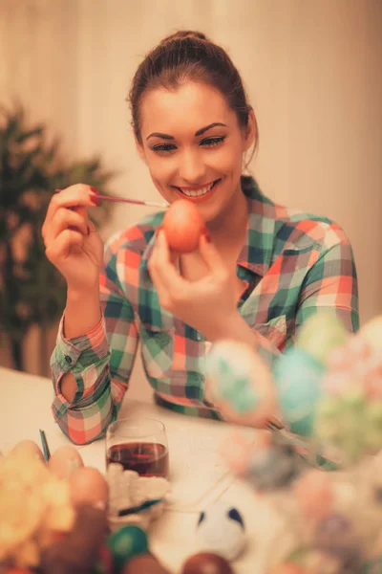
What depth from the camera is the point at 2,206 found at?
2498 mm

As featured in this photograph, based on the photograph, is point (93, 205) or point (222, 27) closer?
point (93, 205)

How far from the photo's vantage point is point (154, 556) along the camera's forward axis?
1.96ft

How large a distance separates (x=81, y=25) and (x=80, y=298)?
2.03 meters

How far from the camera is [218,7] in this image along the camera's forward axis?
231 cm

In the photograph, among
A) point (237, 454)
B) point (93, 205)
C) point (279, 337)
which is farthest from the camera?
point (279, 337)

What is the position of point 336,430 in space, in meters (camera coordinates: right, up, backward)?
(0.12, -0.12, -0.49)

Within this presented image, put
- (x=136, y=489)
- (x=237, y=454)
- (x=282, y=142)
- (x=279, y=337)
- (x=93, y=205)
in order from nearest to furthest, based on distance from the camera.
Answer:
(x=237, y=454), (x=136, y=489), (x=93, y=205), (x=279, y=337), (x=282, y=142)

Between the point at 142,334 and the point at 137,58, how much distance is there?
5.30 ft

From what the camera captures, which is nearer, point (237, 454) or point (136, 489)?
point (237, 454)

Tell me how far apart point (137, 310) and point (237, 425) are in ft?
1.20

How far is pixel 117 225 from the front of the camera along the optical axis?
2.79 m

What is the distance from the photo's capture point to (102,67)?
2646 millimetres

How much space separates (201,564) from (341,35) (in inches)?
80.1

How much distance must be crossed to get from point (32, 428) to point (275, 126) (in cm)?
159

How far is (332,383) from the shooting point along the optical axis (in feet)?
1.60

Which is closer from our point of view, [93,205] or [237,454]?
[237,454]

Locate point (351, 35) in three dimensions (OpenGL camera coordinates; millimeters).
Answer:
(581, 905, -2125)

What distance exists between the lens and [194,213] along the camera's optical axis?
0.86m

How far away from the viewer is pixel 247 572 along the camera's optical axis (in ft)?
2.10

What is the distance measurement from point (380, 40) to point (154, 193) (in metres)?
1.09

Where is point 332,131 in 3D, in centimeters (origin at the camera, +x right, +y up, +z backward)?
(53, 59, -222)

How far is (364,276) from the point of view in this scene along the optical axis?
2.29 meters
